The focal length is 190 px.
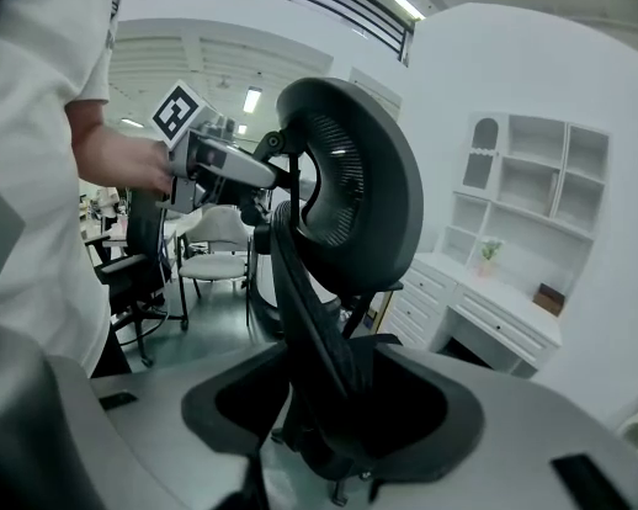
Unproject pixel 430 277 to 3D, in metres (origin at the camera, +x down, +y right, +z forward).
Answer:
(0.139, 0.669, 0.997)

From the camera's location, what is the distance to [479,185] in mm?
955

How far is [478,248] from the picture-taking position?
0.998m

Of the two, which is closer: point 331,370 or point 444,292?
point 331,370

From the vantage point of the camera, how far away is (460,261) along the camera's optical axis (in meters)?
1.181

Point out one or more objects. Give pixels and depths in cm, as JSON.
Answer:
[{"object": "desk", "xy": [482, 303], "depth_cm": 71.8}]

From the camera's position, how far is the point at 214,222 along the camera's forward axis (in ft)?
4.448

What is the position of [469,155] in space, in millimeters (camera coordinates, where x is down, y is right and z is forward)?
(-714, 1059, 981)

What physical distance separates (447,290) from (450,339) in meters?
0.860

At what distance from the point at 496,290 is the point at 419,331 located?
0.555 metres

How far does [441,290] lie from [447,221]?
61.1 cm

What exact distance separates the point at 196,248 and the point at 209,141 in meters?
2.041

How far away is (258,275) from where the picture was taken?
4.276 ft

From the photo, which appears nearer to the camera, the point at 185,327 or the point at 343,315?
the point at 185,327

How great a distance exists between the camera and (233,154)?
0.185 m

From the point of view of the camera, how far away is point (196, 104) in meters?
0.159

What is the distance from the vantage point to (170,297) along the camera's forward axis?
1.394 m

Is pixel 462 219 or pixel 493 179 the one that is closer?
pixel 493 179
